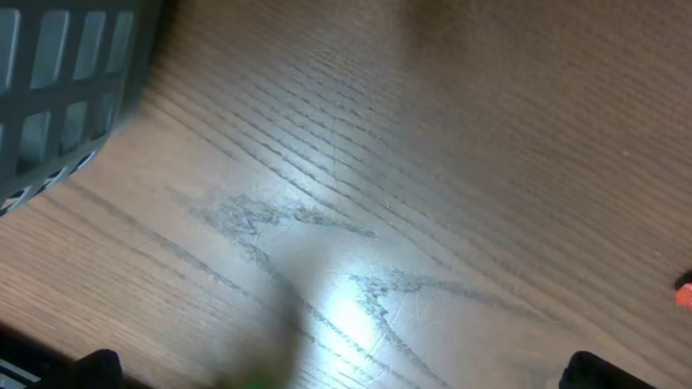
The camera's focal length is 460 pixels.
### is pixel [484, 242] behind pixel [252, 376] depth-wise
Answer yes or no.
no

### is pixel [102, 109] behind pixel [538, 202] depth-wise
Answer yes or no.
no

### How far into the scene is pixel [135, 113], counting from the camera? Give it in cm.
roughly 25.9 centimetres

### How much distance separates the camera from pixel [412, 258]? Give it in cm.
roughly 26.1 centimetres

